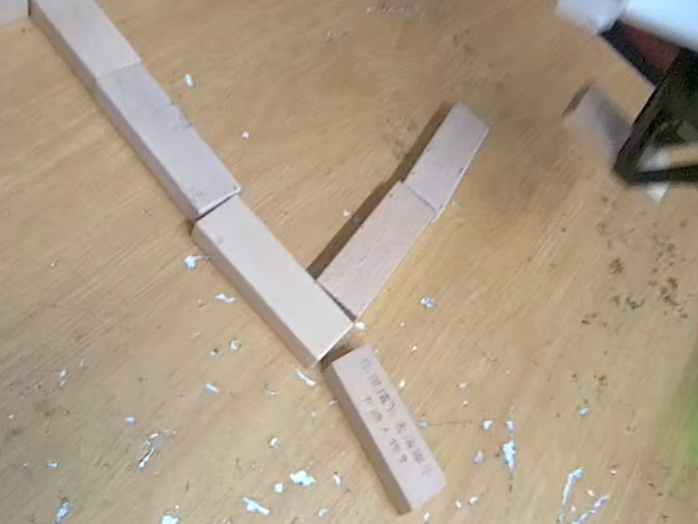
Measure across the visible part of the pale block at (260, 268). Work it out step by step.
Actual size ~ 8.9 cm
Opposite edges: (210, 212), (331, 347)
Apparent size = sqrt((331 - 210)**2 + (347 - 212)**2) = 181 px
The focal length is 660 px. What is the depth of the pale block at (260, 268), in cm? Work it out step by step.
Depth = focal length * actual size / apparent size = 660 * 8.9 / 181 = 32.5 cm
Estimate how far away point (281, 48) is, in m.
0.432
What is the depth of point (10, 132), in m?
0.329
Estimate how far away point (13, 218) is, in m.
0.309
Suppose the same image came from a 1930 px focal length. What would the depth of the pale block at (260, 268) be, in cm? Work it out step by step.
Depth = focal length * actual size / apparent size = 1930 * 8.9 / 181 = 94.9 cm
